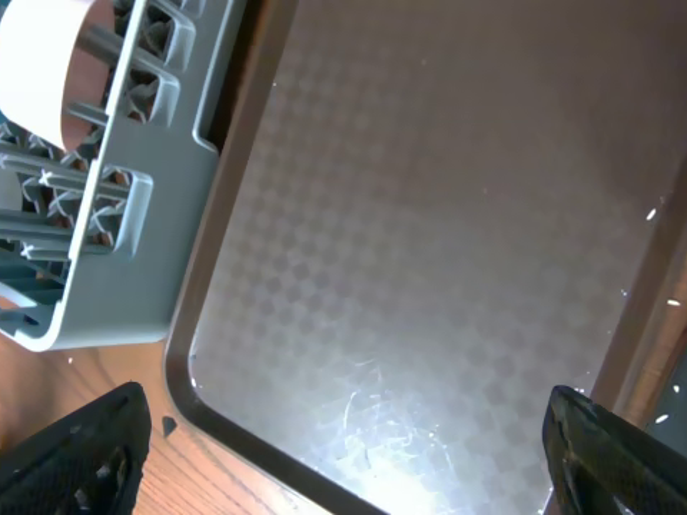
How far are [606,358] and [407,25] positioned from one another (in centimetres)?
24.3

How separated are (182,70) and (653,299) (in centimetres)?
32.5

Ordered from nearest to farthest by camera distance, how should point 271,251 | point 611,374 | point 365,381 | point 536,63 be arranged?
point 611,374 < point 536,63 < point 365,381 < point 271,251

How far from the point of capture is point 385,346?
12.16 inches

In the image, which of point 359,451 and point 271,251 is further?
point 271,251

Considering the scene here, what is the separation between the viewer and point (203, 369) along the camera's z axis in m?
0.368

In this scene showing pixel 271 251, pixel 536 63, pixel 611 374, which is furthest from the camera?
pixel 271 251

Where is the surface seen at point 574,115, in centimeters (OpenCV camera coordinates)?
(13.5, -8.3, 27.0)

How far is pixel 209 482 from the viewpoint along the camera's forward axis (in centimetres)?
36.5

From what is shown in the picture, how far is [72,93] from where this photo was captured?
305 mm

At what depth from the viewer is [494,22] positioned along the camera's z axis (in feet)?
0.949

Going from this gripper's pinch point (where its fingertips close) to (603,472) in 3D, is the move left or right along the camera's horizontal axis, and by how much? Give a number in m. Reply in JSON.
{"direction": "right", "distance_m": 0.038}

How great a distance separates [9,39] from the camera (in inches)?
11.72

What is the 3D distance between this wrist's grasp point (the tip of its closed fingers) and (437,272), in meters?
0.213

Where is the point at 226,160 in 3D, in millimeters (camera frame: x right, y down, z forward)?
(-91, -75, 360)

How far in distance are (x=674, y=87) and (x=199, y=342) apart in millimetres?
356

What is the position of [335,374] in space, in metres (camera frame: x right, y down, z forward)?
(-0.005, 0.081, 0.323)

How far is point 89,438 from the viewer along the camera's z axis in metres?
0.076

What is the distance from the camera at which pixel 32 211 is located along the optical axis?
44.2cm

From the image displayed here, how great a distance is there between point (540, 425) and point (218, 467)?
0.241 meters

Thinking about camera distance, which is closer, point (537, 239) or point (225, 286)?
point (537, 239)

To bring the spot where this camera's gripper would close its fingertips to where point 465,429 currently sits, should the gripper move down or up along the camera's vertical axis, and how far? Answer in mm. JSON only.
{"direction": "down", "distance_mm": 72}

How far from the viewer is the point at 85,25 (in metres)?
0.297

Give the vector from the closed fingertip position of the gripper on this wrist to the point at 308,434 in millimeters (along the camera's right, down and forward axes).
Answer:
(-24, 91, 234)

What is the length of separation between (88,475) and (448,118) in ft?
0.914

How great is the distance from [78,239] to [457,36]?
0.275 meters

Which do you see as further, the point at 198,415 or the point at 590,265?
the point at 198,415
